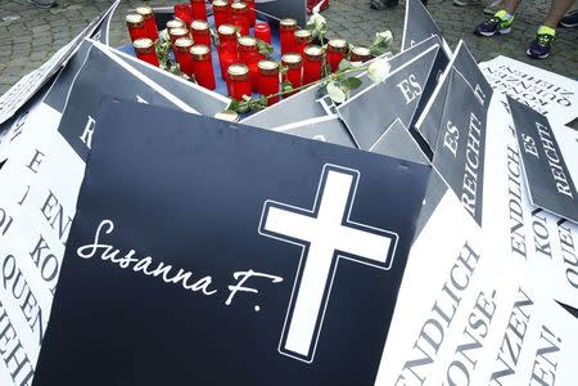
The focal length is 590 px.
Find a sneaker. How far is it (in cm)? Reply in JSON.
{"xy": [495, 25], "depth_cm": 335.0}
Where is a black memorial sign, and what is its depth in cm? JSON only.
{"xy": [388, 101], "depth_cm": 160.1}
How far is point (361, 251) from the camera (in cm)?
109.7
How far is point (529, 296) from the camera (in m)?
1.519
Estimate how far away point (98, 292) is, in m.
1.161
